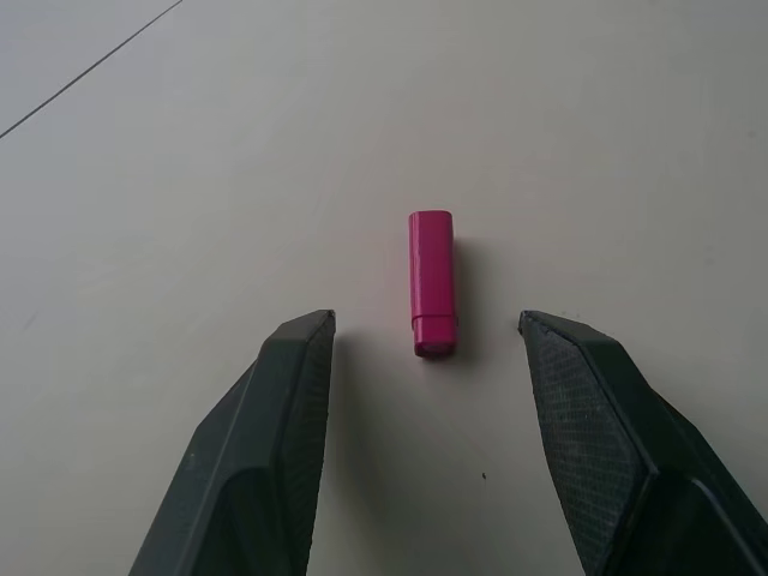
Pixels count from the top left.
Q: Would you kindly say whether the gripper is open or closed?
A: The gripper is open.
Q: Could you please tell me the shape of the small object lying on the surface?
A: It is a narrow, elongated stick with rounded edges.
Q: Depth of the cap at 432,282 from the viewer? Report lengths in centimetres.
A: 9.8cm
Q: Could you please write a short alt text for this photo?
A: A small bright pink tube lies on a pale surface in front of two dark gripper fingers.
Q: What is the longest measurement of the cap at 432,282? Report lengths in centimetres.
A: 3.2cm
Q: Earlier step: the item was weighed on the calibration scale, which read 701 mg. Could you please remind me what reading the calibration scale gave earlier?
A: The calibration scale read 701 mg.
